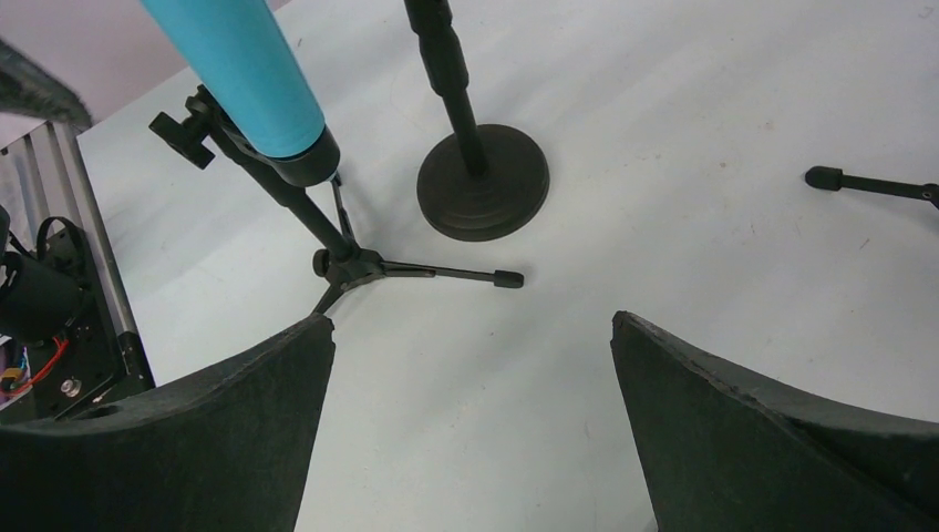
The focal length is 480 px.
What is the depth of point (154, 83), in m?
0.62
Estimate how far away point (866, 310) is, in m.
0.29
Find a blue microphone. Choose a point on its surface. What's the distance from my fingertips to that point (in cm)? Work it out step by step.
Where the fingertips would meet: at (471, 323), depth ≈ 14.9 cm
Blue microphone: at (223, 32), depth ≈ 14.0 cm
Ahead = object depth − fingertip depth = 14.0 − 14.9 = -0.9 cm
Right of the fingertips ≈ -7.4 cm
Down from the fingertips ≈ -8.7 cm
Total distance = √(ahead² + right² + down²) = √((-0.9)² + (-7.4)² + (-8.7)²) = 11.5 cm
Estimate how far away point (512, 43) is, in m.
0.47
